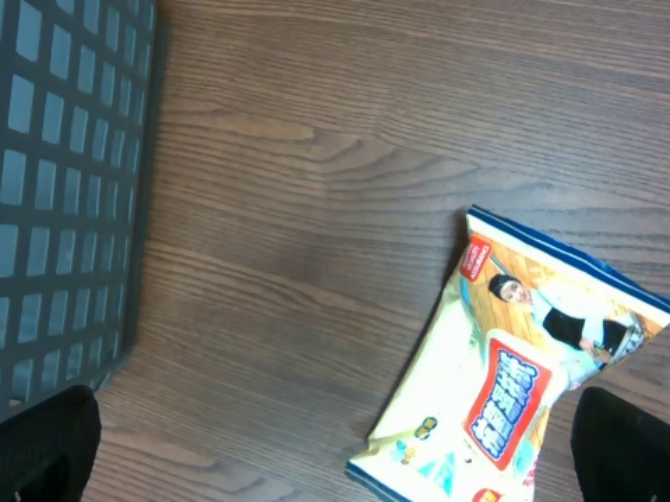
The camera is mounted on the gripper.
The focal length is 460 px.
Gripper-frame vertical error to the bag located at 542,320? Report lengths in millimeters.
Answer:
Down by 90 millimeters
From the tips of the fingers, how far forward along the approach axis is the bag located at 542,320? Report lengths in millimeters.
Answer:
About 164 millimeters
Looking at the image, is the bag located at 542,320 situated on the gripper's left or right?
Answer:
Right
